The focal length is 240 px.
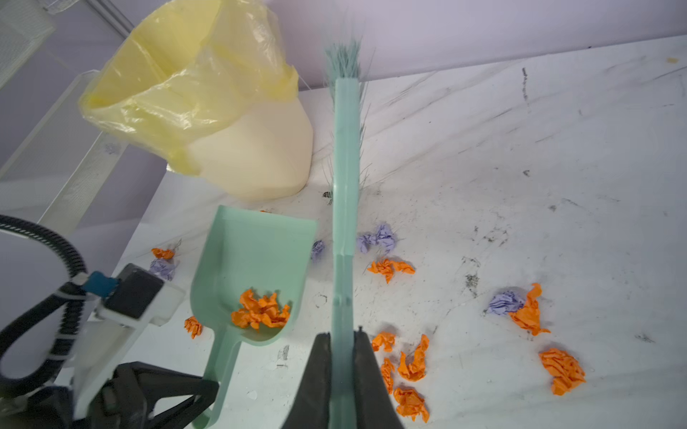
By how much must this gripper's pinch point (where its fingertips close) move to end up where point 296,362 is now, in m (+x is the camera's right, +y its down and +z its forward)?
(-0.061, 0.158, 0.252)

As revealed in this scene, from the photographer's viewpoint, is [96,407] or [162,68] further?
[162,68]

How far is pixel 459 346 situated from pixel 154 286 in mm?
325

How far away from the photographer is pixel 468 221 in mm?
345

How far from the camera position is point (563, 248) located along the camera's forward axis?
11.62 inches

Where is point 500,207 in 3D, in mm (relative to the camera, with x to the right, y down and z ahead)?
(226, 1, 338)

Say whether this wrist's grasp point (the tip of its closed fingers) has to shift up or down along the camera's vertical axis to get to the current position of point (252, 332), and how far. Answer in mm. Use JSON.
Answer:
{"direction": "down", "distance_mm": 73}

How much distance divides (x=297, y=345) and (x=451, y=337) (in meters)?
0.212

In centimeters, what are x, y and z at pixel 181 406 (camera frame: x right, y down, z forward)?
(-14.7, 17.4, 22.5)

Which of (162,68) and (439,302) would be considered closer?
(439,302)

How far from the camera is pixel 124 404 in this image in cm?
16.8

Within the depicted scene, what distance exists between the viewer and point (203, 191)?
578 mm

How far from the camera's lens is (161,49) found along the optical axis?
0.392 m

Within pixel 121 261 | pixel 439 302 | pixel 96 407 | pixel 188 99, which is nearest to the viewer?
pixel 96 407

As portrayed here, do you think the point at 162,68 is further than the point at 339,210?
Yes

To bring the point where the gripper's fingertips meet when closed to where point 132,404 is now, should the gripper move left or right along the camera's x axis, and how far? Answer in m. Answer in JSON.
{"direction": "left", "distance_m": 0.144}

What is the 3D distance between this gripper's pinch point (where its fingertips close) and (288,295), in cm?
18.9

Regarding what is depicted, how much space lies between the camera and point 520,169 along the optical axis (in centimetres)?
35.0

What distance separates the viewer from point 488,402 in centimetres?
26.2

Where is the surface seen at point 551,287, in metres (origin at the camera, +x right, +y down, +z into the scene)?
(0.250, 0.089, 0.284)

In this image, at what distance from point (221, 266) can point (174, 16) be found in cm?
37.1

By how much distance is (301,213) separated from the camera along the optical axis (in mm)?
452

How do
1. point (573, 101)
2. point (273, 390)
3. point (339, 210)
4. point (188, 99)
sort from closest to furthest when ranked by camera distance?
point (339, 210) → point (188, 99) → point (273, 390) → point (573, 101)

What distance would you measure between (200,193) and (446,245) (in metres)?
0.543

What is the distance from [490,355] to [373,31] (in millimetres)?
536

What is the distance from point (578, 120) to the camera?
350 mm

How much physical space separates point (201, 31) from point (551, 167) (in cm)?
56.0
